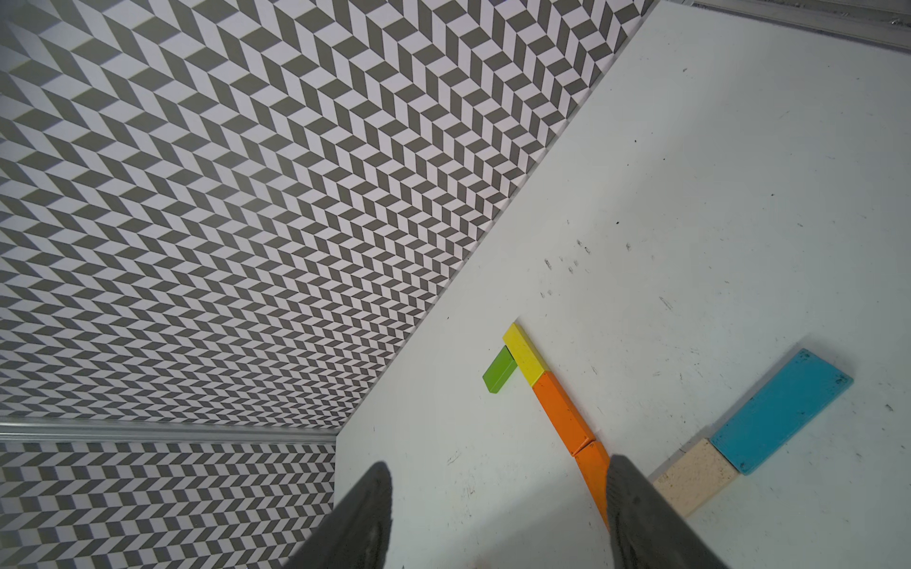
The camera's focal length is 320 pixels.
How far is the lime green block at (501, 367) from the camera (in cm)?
41.4
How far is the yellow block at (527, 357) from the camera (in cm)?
41.0
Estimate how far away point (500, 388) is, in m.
0.421
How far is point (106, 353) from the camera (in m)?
0.502
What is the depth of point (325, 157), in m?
0.410
